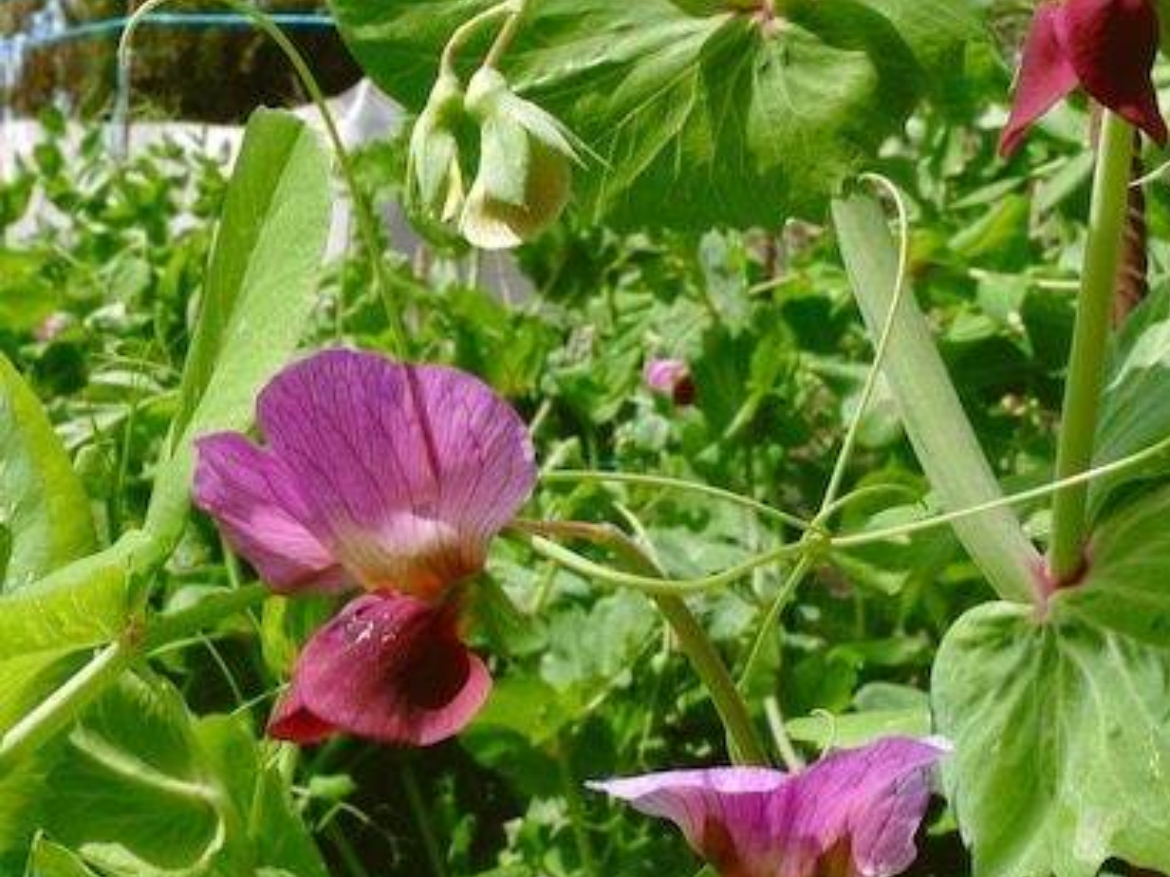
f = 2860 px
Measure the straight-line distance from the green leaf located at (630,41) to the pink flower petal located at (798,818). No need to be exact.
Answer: About 9 centimeters
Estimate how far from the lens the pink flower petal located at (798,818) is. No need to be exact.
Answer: About 26 centimeters
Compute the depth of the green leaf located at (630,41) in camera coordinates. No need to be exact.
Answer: About 31 centimeters
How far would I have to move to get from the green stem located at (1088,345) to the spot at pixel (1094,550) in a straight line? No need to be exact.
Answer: About 2 centimeters
